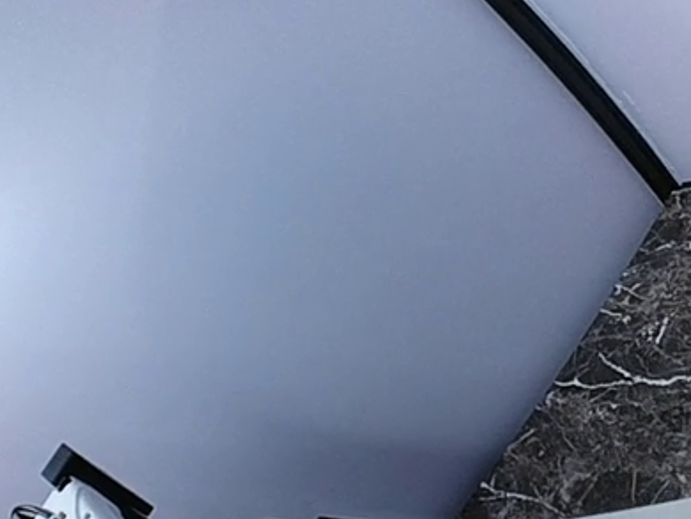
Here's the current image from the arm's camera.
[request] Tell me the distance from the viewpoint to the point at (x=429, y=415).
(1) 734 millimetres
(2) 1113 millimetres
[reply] (1) 734 millimetres
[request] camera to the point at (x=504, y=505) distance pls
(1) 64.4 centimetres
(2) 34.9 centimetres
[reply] (1) 64.4 centimetres
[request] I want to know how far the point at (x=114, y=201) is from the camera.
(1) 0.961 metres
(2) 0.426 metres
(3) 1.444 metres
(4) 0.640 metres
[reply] (4) 0.640 metres
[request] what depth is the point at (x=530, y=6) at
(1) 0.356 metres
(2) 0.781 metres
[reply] (2) 0.781 metres
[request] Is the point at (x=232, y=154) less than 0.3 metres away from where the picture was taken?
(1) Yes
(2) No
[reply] (2) No
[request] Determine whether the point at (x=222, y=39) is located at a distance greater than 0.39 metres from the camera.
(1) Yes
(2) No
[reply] (1) Yes
